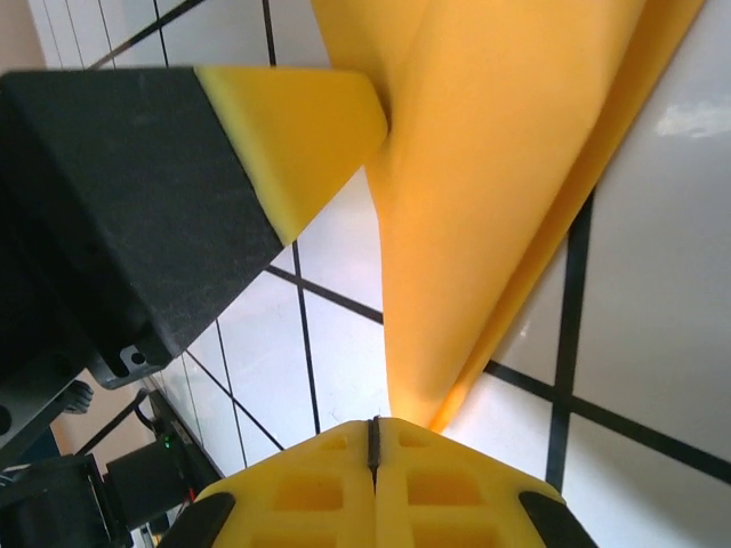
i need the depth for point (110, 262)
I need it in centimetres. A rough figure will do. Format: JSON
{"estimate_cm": 9}
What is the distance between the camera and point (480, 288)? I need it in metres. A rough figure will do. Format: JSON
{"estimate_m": 0.09}
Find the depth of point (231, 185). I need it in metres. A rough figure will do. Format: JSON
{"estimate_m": 0.08}
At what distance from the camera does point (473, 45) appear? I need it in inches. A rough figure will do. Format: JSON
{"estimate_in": 3}
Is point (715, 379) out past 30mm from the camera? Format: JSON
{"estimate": true}
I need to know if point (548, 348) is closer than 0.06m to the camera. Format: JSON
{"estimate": false}
